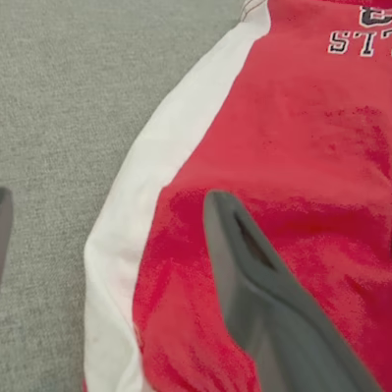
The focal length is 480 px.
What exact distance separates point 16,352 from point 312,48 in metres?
0.193

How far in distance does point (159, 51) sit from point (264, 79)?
3.25 inches

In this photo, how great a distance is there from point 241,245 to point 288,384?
0.027m

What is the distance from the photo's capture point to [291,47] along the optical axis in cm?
25.4

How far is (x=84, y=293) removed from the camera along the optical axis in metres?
0.169

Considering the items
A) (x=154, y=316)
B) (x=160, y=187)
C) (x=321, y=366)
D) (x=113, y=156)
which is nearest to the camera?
(x=321, y=366)

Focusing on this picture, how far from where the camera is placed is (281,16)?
11.20 inches

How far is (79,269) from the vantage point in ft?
0.572

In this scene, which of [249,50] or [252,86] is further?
[249,50]

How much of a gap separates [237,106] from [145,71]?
7.4cm

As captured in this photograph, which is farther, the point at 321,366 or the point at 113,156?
the point at 113,156

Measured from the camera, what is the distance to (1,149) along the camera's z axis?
205 millimetres

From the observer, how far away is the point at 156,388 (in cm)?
13.1

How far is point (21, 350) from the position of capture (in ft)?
0.494

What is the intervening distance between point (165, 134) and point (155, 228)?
0.056 meters

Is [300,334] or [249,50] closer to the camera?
[300,334]

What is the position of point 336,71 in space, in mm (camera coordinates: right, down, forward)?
(60, -55, 226)

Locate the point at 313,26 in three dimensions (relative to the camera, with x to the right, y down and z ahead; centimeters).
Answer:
(6.0, -8.8, 26.5)

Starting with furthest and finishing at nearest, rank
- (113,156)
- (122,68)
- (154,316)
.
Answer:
(122,68) > (113,156) > (154,316)

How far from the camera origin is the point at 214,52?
263 millimetres

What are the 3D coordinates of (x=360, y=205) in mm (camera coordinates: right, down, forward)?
(53, 3, 174)

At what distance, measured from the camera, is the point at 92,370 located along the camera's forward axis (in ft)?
0.458

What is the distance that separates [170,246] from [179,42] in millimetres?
175
